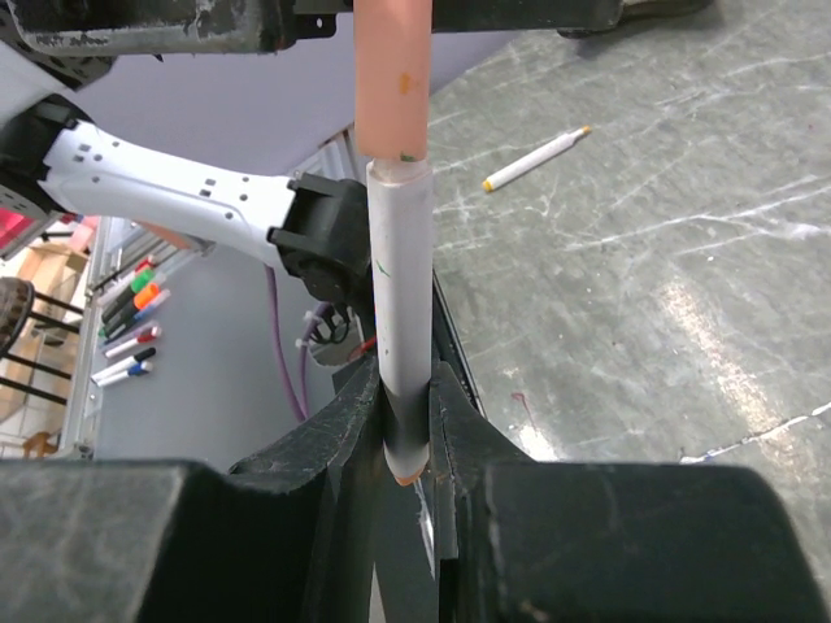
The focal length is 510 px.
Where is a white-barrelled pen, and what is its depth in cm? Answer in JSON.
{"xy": [561, 143], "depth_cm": 48.7}
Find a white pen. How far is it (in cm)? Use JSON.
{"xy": [125, 364], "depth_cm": 68.4}
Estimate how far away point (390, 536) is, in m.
0.398
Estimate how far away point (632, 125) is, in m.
0.464
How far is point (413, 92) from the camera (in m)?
0.084
